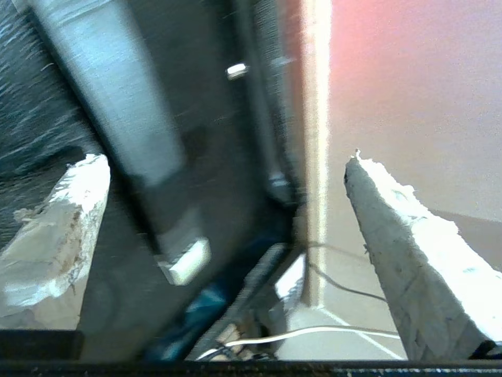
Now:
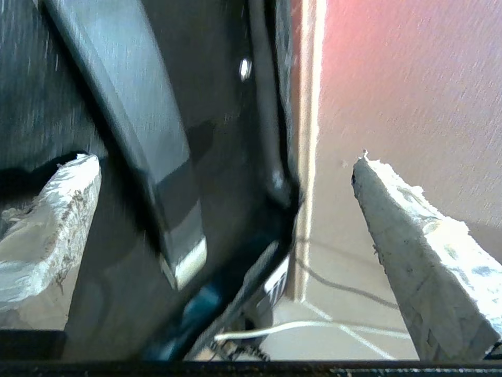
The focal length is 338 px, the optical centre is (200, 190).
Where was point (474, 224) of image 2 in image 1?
[487, 224]
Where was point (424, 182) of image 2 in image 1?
[433, 181]
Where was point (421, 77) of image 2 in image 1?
[426, 75]
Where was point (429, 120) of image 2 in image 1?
[437, 118]
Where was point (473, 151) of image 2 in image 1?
[483, 148]
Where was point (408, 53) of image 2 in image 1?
[412, 52]
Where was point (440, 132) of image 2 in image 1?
[449, 130]
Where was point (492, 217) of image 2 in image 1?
out of view
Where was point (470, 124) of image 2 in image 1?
[478, 121]
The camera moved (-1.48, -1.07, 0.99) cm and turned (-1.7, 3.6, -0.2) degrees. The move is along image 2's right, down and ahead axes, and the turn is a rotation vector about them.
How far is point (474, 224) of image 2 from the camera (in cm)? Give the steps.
Same point in image 1: (487, 224)
Lens distortion: too large to triangulate
Estimated depth ≈ 35.9 cm
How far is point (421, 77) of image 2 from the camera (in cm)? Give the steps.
Same point in image 1: (426, 75)
Lens distortion: small
Corrected for the turn = (426, 75) rotated by (1.7, -3.6, 0.2) degrees = (399, 69)
Shift in x = 399 - 421 = -22 px
Pixels from centre = 399 - 200 = 199 px
Depth = (focal length * move right - pixels from centre * move ahead) / shift = (338 * (-1.48) - 199 * 0.99) / (-22) = (-500.24 - 197.01) / (-22) = -697.25 / (-22) = 31.7 cm
